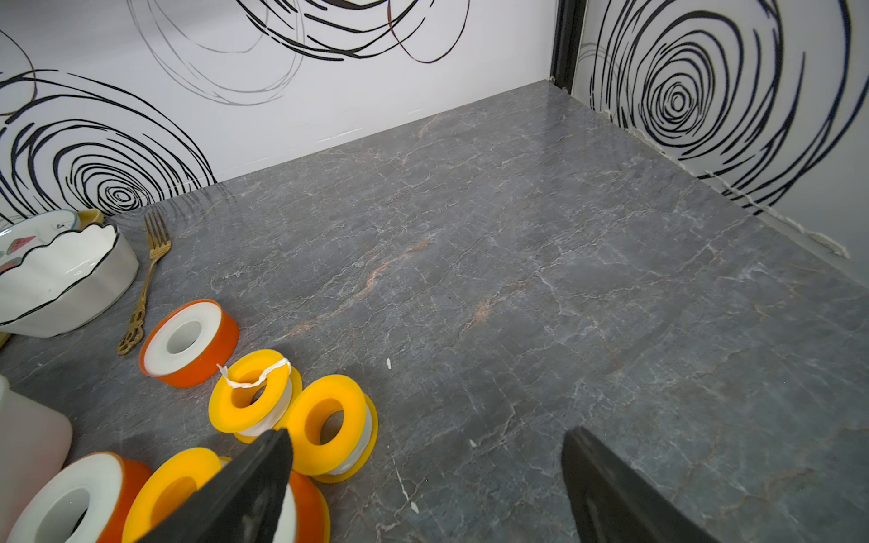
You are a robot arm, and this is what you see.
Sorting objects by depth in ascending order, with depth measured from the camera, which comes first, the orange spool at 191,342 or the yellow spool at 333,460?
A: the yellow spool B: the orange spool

A

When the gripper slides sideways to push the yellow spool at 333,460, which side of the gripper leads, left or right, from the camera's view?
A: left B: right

A

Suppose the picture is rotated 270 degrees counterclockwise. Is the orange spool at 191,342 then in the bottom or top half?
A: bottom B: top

B

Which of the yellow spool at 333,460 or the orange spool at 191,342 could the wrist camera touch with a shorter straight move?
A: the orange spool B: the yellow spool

B

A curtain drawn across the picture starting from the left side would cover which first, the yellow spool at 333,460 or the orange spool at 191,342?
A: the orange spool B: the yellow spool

A

